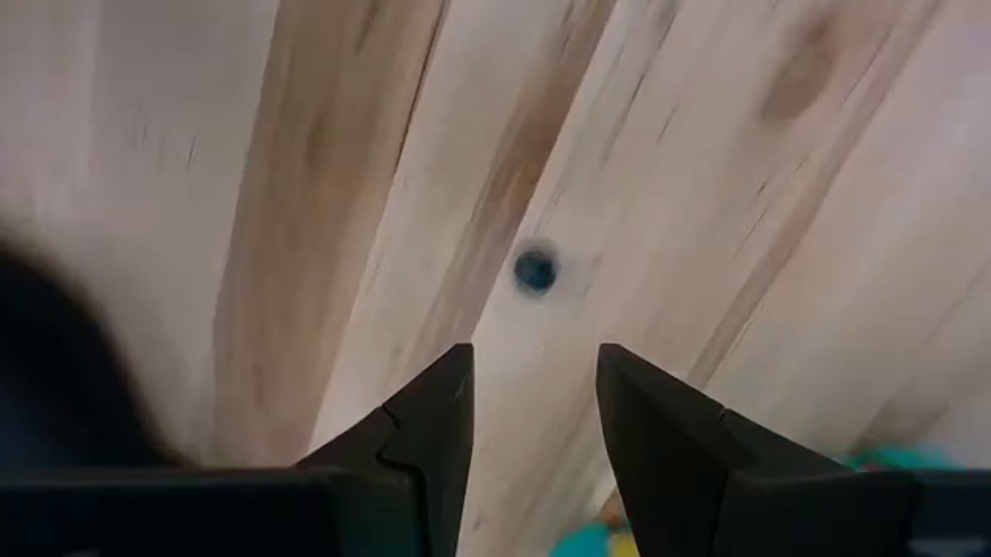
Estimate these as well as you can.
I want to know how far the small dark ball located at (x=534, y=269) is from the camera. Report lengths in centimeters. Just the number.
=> 18
